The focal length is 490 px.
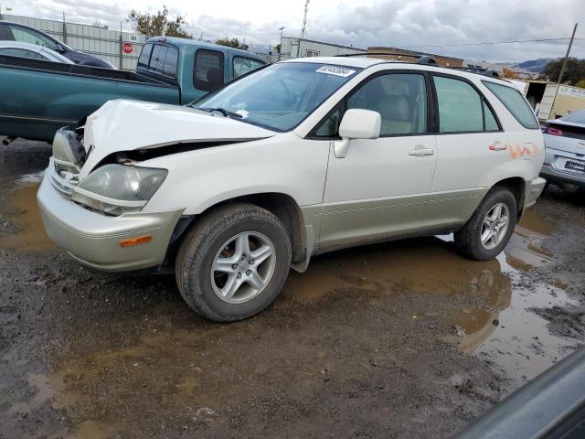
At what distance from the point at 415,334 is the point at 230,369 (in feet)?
4.55

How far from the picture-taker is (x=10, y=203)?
5.23 m

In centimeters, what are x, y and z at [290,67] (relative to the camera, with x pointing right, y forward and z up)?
(-2, 423, 131)

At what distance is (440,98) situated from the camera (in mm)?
4195

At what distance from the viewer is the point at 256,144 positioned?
10.3 ft

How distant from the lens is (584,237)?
6527 millimetres

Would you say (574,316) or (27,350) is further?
(574,316)

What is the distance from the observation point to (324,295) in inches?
154

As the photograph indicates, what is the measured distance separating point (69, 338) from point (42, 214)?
0.84 m

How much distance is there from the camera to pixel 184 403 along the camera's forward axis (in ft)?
8.37

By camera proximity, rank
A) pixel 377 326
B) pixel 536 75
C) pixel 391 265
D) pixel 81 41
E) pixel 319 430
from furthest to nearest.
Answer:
1. pixel 536 75
2. pixel 81 41
3. pixel 391 265
4. pixel 377 326
5. pixel 319 430

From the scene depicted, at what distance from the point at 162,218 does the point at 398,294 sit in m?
2.16

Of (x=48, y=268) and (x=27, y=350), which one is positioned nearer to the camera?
(x=27, y=350)

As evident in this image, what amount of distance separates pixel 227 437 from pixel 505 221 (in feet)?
12.4

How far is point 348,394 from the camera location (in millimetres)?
2760

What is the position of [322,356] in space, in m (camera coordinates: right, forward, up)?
(0.19, 3.09, -0.86)

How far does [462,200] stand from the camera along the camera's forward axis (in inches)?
175

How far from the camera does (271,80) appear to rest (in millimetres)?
4137

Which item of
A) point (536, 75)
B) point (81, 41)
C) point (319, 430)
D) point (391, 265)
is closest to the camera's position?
point (319, 430)

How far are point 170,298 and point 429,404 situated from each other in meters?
1.90

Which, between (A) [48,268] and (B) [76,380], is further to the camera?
(A) [48,268]

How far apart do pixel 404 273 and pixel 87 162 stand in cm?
287

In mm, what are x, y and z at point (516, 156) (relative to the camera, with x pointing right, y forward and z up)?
(2166, 4758, 604)
